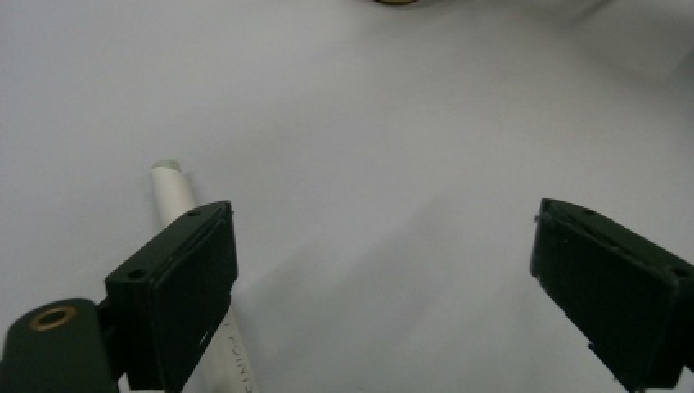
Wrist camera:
Of the spot at pixel (423, 266) and the spot at pixel (169, 102), which one is farther from the camera? spot at pixel (169, 102)
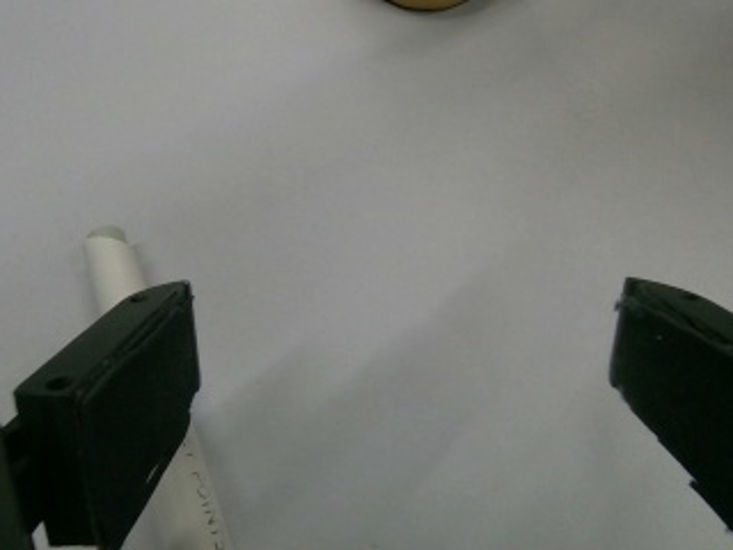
Of the spot at pixel (482, 49) and the spot at pixel (17, 374), which one is farther from the camera? spot at pixel (482, 49)
